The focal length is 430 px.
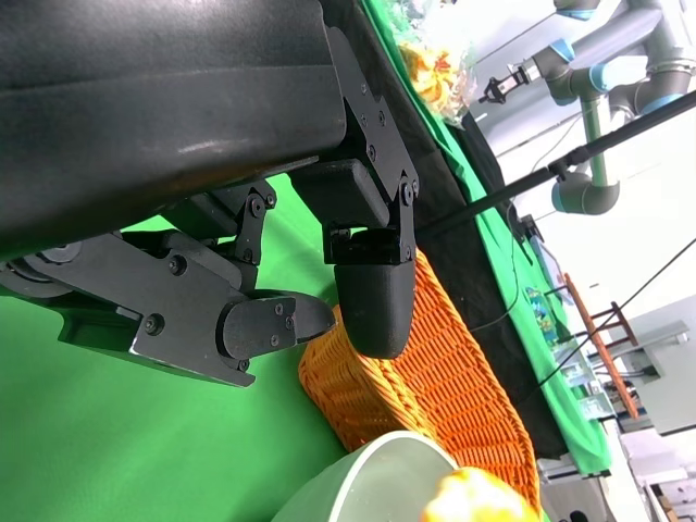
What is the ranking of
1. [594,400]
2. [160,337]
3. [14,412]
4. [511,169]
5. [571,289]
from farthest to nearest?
[511,169]
[571,289]
[594,400]
[14,412]
[160,337]

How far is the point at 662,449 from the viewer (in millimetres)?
5896

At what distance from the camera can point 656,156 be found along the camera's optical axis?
5.638 feet

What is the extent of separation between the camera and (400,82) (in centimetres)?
78.6

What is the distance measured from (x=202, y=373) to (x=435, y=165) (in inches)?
30.70

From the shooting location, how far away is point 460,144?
3.463 ft

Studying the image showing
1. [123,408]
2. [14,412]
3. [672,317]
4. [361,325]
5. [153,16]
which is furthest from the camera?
[672,317]

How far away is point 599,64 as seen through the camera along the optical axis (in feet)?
3.87

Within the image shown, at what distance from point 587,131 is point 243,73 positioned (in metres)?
1.45

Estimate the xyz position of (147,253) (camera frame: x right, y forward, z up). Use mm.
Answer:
(-40, 81, 1)

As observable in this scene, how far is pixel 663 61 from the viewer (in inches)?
52.94

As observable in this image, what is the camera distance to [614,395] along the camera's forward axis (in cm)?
103.0

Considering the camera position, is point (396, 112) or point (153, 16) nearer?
point (153, 16)

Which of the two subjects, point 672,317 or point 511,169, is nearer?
point 672,317

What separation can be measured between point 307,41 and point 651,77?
172.9cm

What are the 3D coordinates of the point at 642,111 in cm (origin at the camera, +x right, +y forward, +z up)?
(96.2, 141.4, 50.4)

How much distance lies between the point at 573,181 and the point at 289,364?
1393mm

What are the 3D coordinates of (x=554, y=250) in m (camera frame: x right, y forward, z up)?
(0.921, 1.972, 0.050)

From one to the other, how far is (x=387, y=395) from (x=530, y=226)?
5.300ft

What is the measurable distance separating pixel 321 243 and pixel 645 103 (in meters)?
1.47

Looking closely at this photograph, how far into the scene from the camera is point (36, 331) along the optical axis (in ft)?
0.63

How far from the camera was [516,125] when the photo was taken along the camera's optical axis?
1.74 metres

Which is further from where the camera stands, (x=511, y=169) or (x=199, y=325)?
(x=511, y=169)
